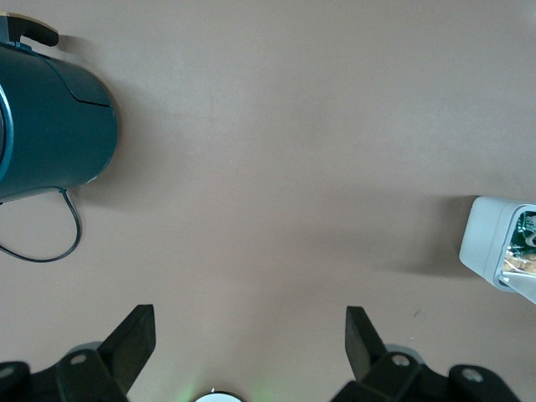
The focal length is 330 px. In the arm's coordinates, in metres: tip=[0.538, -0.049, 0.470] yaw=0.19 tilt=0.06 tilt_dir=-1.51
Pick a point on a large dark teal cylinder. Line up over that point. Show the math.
Large dark teal cylinder: pixel (59, 126)
Spot straight below the gripper: (267, 199)
Gap right in the image ≈ -0.278 m
Gap up in the image ≈ 0.132 m
Image right, in the arm's axes = (cos(yaw), sin(yaw)) = (cos(0.19), sin(0.19)) = (0.982, 0.189)
Image up, in the arm's axes = (-sin(yaw), cos(yaw)) = (-0.189, 0.982)
Move = gap right × image right + gap up × image up = -0.278 × (0.982, 0.189) + 0.132 × (-0.189, 0.982) = (-0.298, 0.077) m
Goal = tip + move = (0.538, -0.049) + (-0.298, 0.077) = (0.240, 0.028) m
Distance to move = √((-0.298)² + 0.077²) = 0.308 m
Lined up already (within 0.02 m)? 0.308 ≥ 0.02, so no
